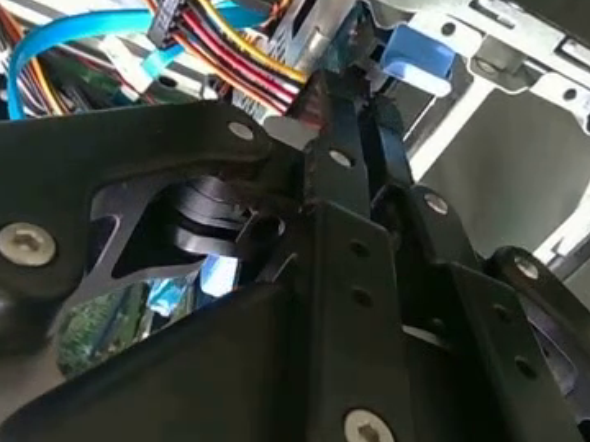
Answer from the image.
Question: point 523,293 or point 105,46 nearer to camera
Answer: point 523,293

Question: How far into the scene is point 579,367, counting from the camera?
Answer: It's about 105 millimeters away.

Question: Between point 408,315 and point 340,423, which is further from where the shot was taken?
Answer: Point 408,315 is farther.

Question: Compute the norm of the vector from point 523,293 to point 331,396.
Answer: approx 59 millimeters

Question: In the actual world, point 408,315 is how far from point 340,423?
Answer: About 48 millimeters.

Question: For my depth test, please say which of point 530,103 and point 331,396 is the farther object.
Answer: It would be point 530,103.

